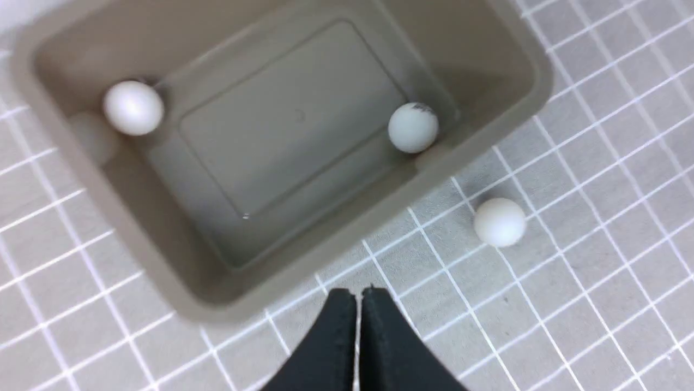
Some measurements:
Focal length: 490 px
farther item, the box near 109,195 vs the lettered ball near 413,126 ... the lettered ball
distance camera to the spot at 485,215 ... 39 centimetres
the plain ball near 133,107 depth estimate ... 36 centimetres
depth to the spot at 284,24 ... 43 centimetres
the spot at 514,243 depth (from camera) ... 42 centimetres
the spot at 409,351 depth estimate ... 9 centimetres
